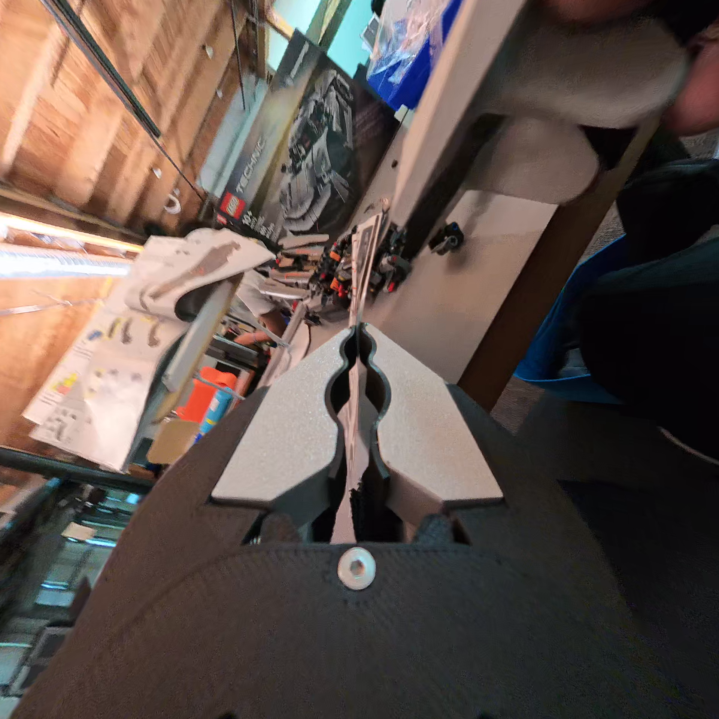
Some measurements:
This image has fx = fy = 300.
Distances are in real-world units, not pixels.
Q1. Kindly provide the distance between the point at (177, 89) and the point at (67, 67).
A1. 2045 millimeters.

Q2. How far does the point at (177, 89) lie from the point of view of this shot?
A2. 4672 millimeters.

Q3. The point at (297, 642) and the point at (589, 462): which one is nearer to the camera?
A3. The point at (297, 642).

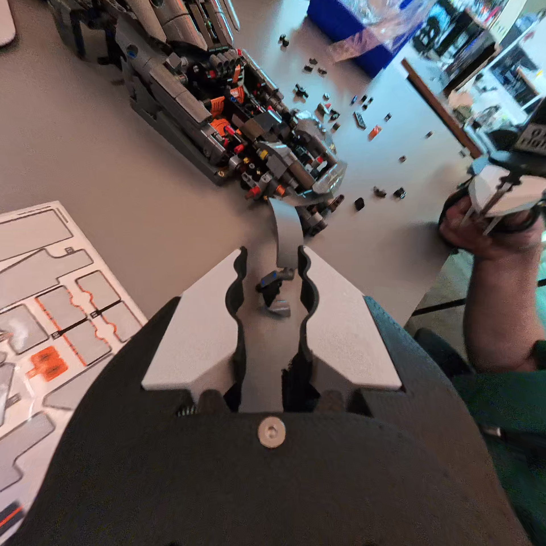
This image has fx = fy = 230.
Q4. Kindly provide the distance between the point at (506, 131) and the point at (377, 24).
A4. 1590 millimeters.

Q5. How far does the point at (377, 24) lie from the point of view of this shot?
A5. 454 millimeters.

Q6. The point at (21, 205) and the point at (357, 355): which one is nearer to the camera?
A6. The point at (357, 355).

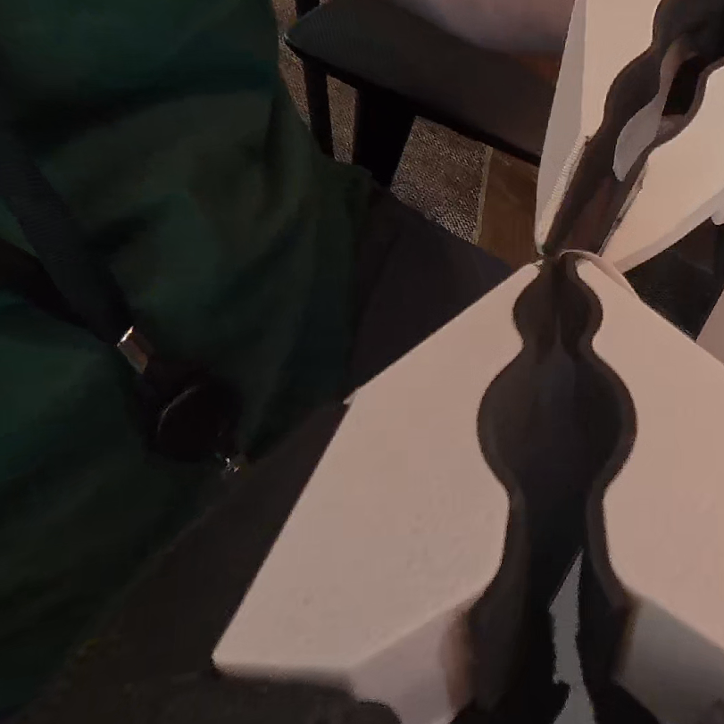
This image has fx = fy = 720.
Q7. Kindly provide the distance between the point at (437, 282) and the point at (691, 362).
A7. 365 millimeters.

Q8. How far does the point at (616, 95) lie from the point of view of this shot?
A8. 144 millimeters.

Q9. The point at (437, 282) and the point at (670, 339): which one is nearer to the camera?
A9. The point at (670, 339).

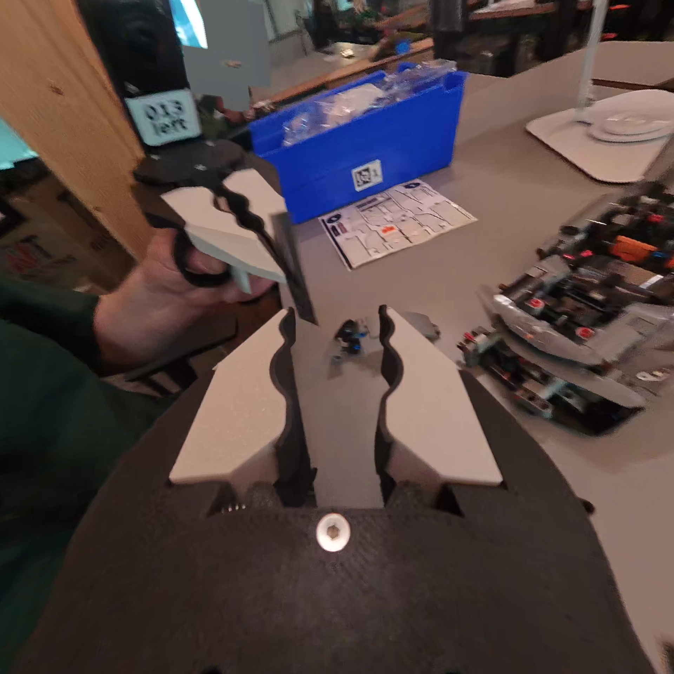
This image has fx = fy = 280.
Q10. Kindly provide the distance between the point at (332, 348) and the point at (141, 105).
A10. 216 millimeters.

Q11. How far does the point at (375, 6) lie from the point of view of this shot?
A11. 4590 millimeters.

Q12. The point at (141, 105) and the point at (116, 395): which one is nearer to the camera?
A12. The point at (141, 105).

